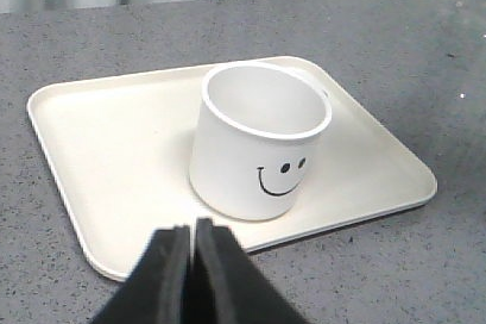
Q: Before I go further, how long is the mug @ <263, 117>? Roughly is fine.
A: It's about 12 centimeters long.
